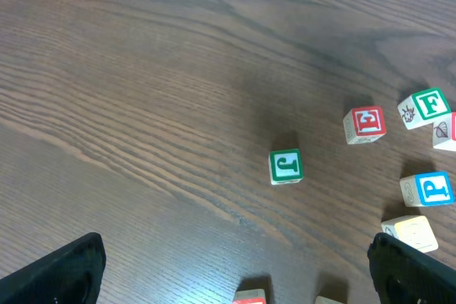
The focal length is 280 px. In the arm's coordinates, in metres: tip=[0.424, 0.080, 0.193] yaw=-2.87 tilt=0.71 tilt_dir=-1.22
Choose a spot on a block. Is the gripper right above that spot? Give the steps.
Block: at (424, 105)
Spot straight below the gripper: (245, 231)
Offset right in the picture ≈ 0.181 m
Offset up in the picture ≈ 0.123 m
Picture right, in the arm's axes = (cos(yaw), sin(yaw)) = (cos(-2.87), sin(-2.87)) = (-0.963, -0.268)
Picture up, in the arm's axes = (-sin(yaw), cos(yaw)) = (0.268, -0.963)
Move = offset right × picture right + offset up × picture up = 0.181 × (-0.963, -0.268) + 0.123 × (0.268, -0.963) = (-0.141, -0.167) m
New position = tip + move = (0.424, 0.080) + (-0.141, -0.167) = (0.283, -0.087) m
Distance to move = √((-0.141)² + (-0.167)²) = 0.219 m
Lined up (within 0.02 m)? 0.219 ≥ 0.02, so no
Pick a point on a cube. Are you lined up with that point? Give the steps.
Cube: at (409, 228)
Spot straight below the gripper: (245, 231)
Offset right in the picture ≈ 0.152 m
Offset up in the picture ≈ 0.004 m
Picture right, in the arm's axes = (cos(yaw), sin(yaw)) = (cos(-2.87), sin(-2.87)) = (-0.963, -0.268)
Picture up, in the arm's axes = (-sin(yaw), cos(yaw)) = (0.268, -0.963)
Move = offset right × picture right + offset up × picture up = 0.152 × (-0.963, -0.268) + 0.004 × (0.268, -0.963) = (-0.145, -0.045) m
New position = tip + move = (0.424, 0.080) + (-0.145, -0.045) = (0.279, 0.035) m
Distance to move = √((-0.145)² + (-0.045)²) = 0.152 m
Lined up (within 0.02 m)? 0.152 ≥ 0.02, so no
